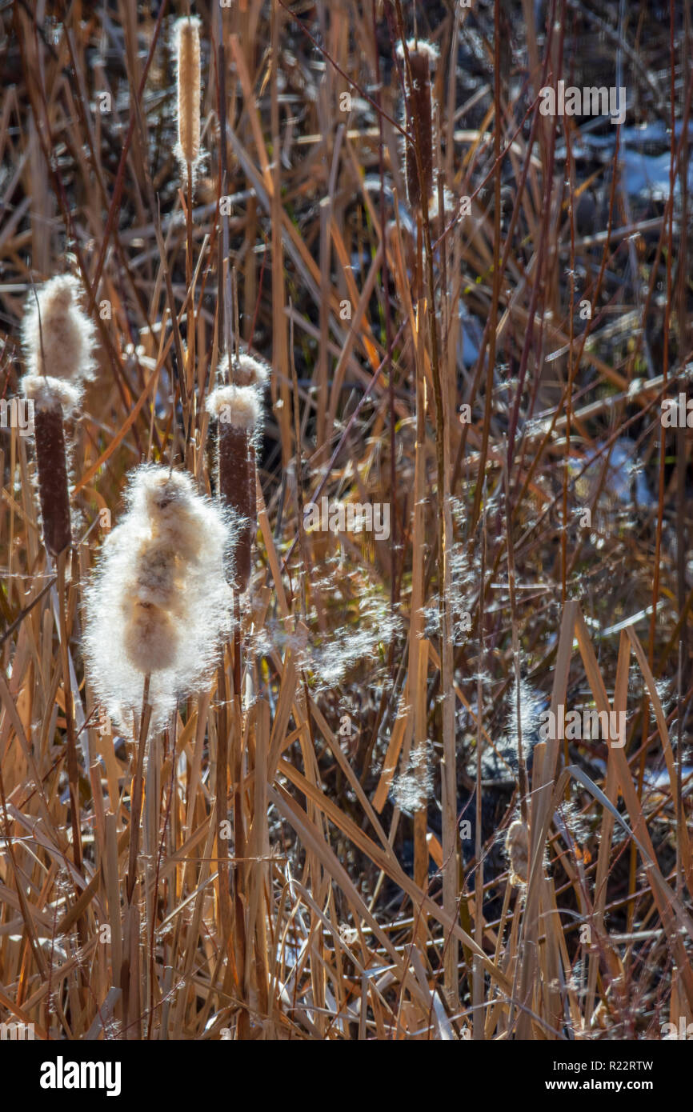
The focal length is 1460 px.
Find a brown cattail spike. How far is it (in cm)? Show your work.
Position in the image: (238, 468)
Opposite edges: (234, 386), (242, 590)
Size in pixels = sqrt((242 - 234)**2 + (590 - 386)**2) = 204 px
True size ~ 13.1 cm
Distance from the camera = focal length * true size / size in pixels = 1460 * 13.1 / 204 = 93.8 cm
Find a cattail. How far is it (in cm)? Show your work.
Position in the image: (56, 393)
Opposite edges: (54, 555), (60, 275)
Size in pixels = sqrt((60 - 54)**2 + (555 - 275)**2) = 280 px
True size ~ 19.1 cm
Distance from the camera = focal length * true size / size in pixels = 1460 * 19.1 / 280 = 99.6 cm
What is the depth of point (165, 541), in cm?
83.6
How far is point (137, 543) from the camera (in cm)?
84.8
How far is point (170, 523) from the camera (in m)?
0.834
